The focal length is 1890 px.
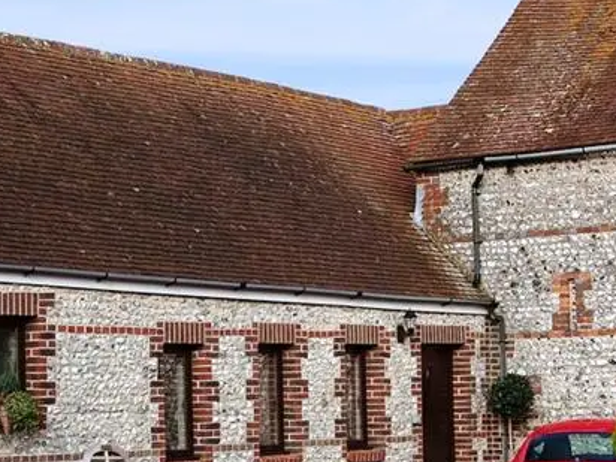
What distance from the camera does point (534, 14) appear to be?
31.7 m

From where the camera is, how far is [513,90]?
30.1 meters

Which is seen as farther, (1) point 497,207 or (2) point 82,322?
(1) point 497,207

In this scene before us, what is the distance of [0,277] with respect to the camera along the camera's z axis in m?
21.5

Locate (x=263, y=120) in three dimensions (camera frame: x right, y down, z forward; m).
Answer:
(-0.69, -1.74, 29.73)

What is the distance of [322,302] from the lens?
25.9 meters

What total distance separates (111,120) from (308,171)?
3.97m

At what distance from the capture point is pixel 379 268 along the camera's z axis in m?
27.6

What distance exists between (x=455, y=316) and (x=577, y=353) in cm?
193

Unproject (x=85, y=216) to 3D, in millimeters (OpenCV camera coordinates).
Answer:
(-2769, -186, 23587)

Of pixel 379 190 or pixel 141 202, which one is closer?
pixel 141 202

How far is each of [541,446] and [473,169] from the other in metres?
8.16

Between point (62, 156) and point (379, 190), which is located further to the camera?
point (379, 190)

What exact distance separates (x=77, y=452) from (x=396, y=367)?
6527mm

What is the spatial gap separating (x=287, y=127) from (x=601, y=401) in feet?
21.6

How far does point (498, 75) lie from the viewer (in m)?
30.8

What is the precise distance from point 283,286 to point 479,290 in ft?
16.4

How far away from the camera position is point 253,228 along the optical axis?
26080mm

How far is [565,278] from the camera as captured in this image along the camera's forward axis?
2848 cm

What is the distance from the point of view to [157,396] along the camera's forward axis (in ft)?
77.3

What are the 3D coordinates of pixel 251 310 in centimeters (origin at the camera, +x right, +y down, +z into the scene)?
(-74, 104, 2487)
